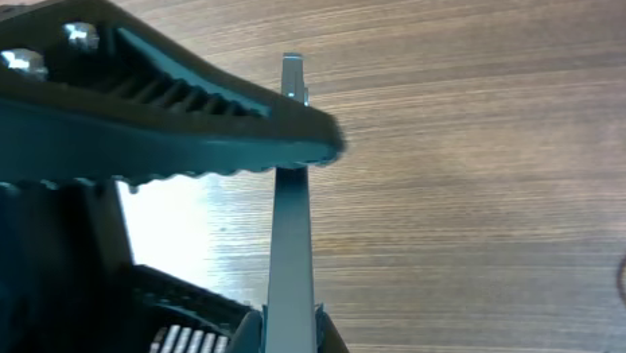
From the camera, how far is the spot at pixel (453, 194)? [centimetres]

39.3 centimetres

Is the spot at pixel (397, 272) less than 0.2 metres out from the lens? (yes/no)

no

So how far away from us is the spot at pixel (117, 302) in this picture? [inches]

6.3 inches

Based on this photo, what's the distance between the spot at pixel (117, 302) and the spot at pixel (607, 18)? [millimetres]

466 millimetres

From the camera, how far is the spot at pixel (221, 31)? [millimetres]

476 millimetres

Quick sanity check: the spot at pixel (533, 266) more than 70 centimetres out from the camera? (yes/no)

no

